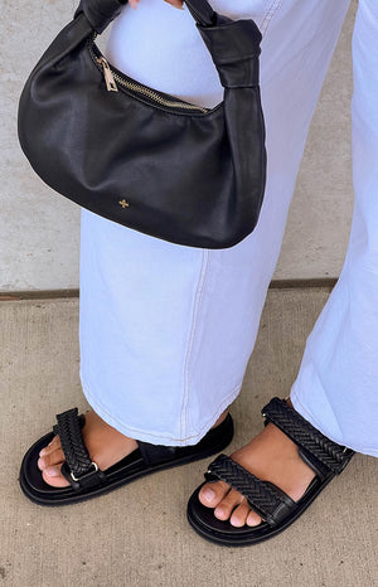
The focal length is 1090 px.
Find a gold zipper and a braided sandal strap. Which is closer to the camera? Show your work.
Gold zipper: pixel (136, 86), depth ~ 96.4 cm
Braided sandal strap: pixel (308, 436), depth ~ 126.8 cm
Compare the depths: 96.4 < 126.8
Closer to the camera: gold zipper
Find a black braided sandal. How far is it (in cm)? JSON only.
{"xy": [117, 471], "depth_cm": 129.4}
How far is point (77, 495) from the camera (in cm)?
128.4
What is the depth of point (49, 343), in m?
1.46
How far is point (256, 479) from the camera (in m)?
1.26
